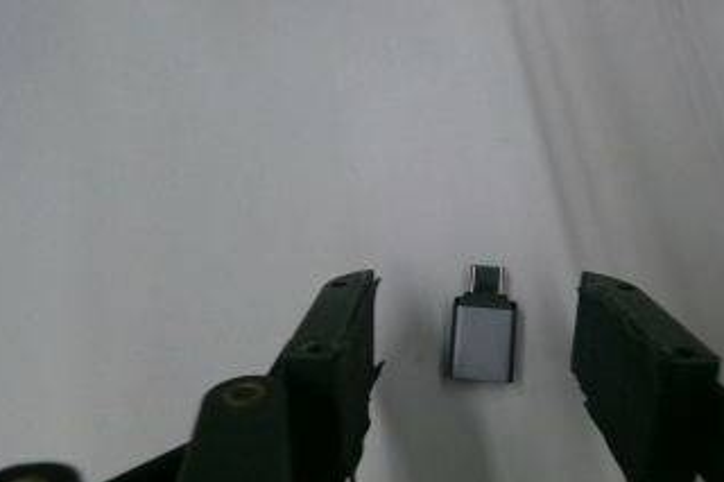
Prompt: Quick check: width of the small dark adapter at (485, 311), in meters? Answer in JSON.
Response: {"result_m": 0.014}

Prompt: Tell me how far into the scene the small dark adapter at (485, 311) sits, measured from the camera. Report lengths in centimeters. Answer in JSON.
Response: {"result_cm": 11.2}

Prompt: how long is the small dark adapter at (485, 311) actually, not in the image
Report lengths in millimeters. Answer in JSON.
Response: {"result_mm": 26}

